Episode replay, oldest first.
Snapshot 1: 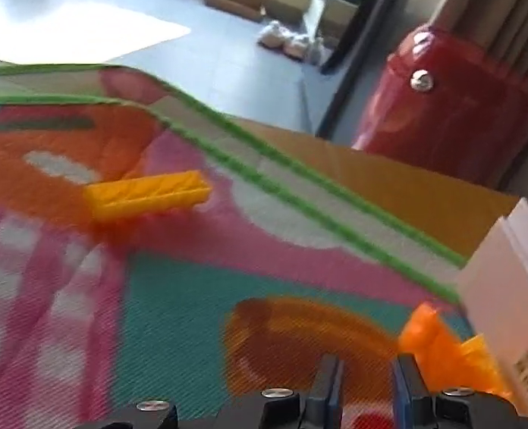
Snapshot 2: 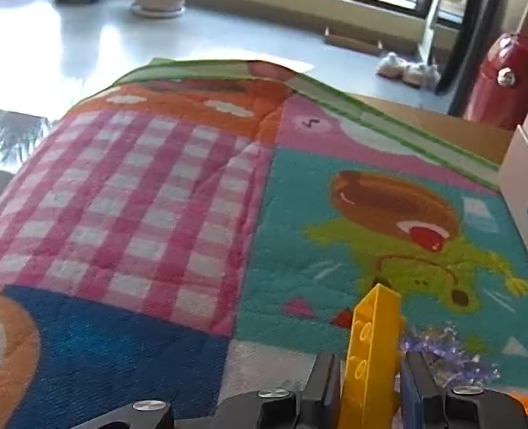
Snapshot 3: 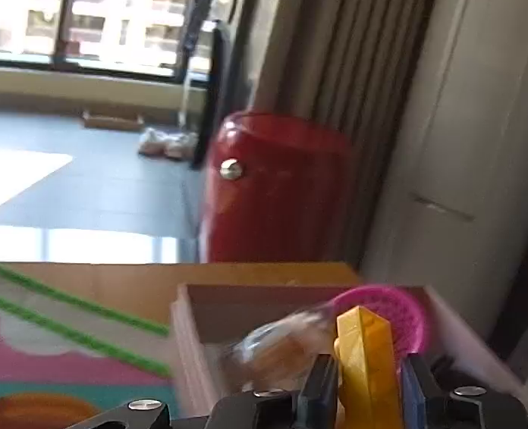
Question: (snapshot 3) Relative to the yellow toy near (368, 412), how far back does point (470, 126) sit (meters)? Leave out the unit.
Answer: 0.870

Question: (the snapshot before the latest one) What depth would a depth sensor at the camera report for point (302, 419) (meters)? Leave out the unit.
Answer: 0.102

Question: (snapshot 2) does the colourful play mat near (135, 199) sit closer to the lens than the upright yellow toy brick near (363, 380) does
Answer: No.

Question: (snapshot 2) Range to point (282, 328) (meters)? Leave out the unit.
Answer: 0.251

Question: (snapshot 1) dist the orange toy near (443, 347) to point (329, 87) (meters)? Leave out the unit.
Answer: 1.445

